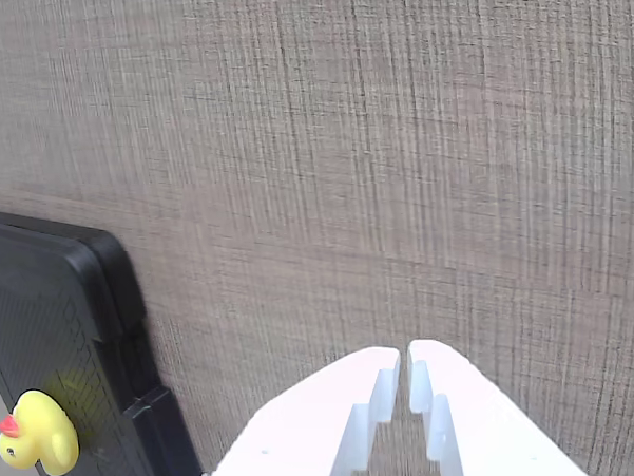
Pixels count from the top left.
How much further from the lens than pixel (364,26) is pixel (257,97)? Report lengths in mm. No need to be exact. Number only.
Answer: 23
How far off is pixel (364,26) from pixel (257,97)? Report lengths in mm. No need to be exact. Number only.
Answer: 35
Find the distance between pixel (216,39) and the camera. Report lengths in mm. No need to be exact. Number only.
Answer: 138
Estimate depth: pixel (251,60). Report lengths in mm. No need to be exact. Number only.
Answer: 135
Find the depth of pixel (270,36). Report lengths in mm. No need to be exact. Number only.
Answer: 129
how far away is pixel (239,43) from pixel (270,36)
Report lengths in mm. No need to be exact. Number only.
Answer: 10
